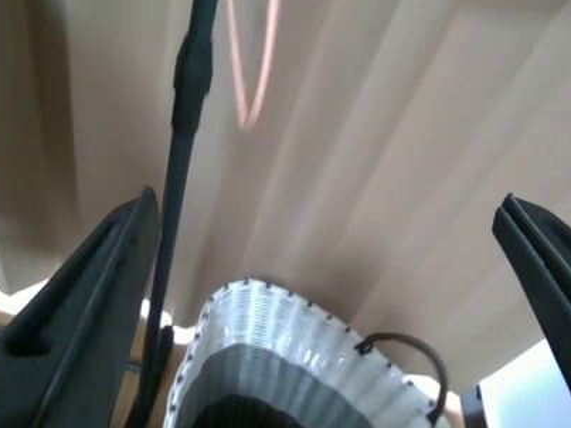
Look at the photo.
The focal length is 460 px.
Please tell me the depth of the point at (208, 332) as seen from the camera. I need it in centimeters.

68.2 cm.

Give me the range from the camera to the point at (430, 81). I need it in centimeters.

60.9 cm.

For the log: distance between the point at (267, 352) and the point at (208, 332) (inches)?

6.2 in.

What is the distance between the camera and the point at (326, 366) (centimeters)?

74.1 cm.

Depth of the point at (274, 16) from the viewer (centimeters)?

55.3 cm.

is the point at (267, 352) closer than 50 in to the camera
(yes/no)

Yes.

